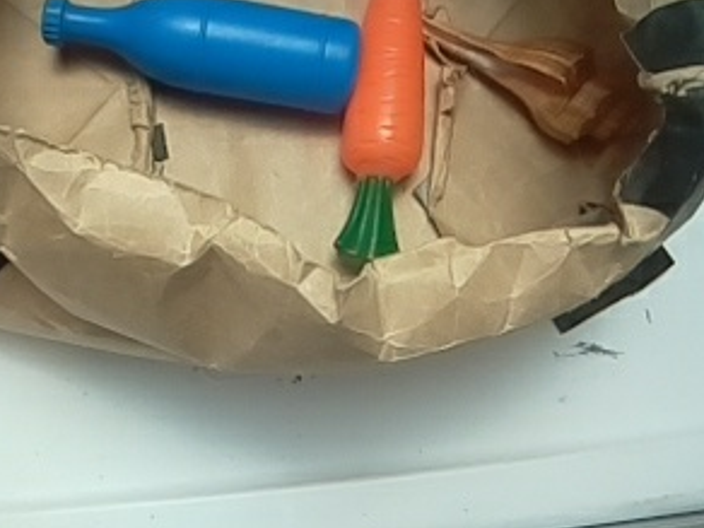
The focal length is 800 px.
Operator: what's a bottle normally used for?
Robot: holding liquids
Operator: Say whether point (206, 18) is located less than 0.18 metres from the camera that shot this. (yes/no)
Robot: No.
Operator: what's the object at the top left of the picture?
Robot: a blue plastic toy bottle
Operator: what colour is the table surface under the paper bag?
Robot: white, slightly bluish
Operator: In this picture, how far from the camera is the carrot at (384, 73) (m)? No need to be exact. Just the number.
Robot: 0.35
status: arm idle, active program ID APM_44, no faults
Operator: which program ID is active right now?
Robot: The active program ID is APM_44.
